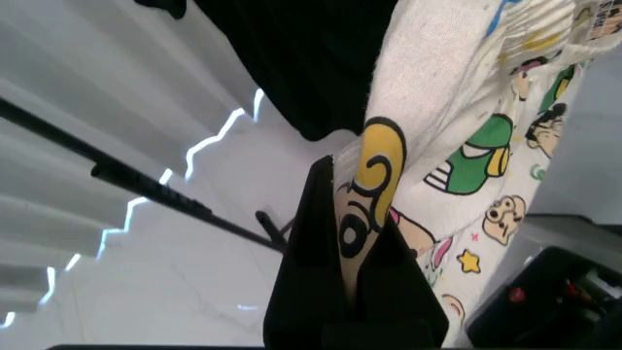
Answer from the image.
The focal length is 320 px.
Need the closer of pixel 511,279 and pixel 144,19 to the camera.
The nearer to the camera, of pixel 511,279 and pixel 144,19, is pixel 511,279.
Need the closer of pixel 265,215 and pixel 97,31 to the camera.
The nearer to the camera, of pixel 265,215 and pixel 97,31, is pixel 97,31.
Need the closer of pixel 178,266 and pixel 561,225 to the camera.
The nearer to the camera, of pixel 178,266 and pixel 561,225, is pixel 561,225.
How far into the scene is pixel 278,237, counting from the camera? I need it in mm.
The camera is separated from pixel 278,237 by 1135 mm.
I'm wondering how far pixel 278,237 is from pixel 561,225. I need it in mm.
distance from pixel 561,225 to pixel 278,237 is roughly 807 mm
